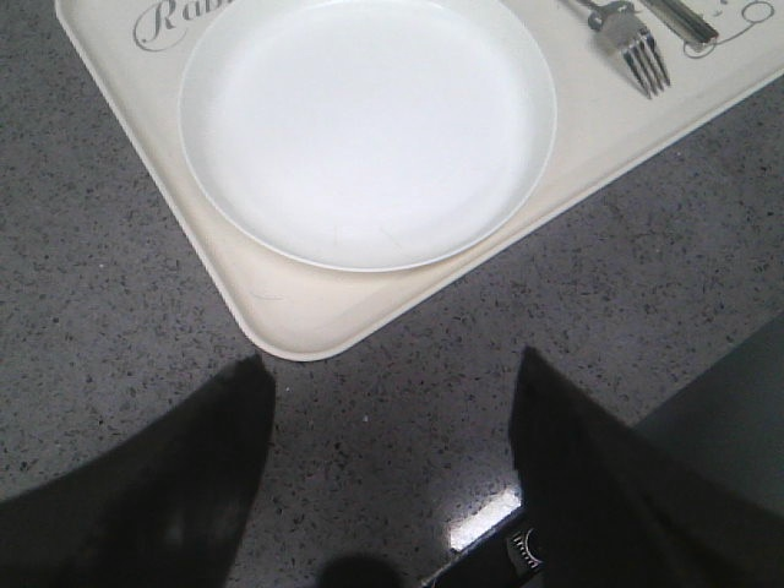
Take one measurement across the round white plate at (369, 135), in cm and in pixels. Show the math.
Physical size ≈ 18.1 cm
Opposite edges: (181, 135), (553, 135)
Apparent size = 553 - 181 = 372 px
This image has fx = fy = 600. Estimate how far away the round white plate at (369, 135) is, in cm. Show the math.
Distance from the camera = focal length · physical size / apparent size = 600 · 18.1 / 372 = 29.2 cm
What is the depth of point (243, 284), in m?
0.279
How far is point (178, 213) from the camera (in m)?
0.284
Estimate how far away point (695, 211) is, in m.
0.300
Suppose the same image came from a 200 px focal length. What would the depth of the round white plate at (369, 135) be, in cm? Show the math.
Distance from the camera = focal length · physical size / apparent size = 200 · 18.1 / 372 = 9.7 cm
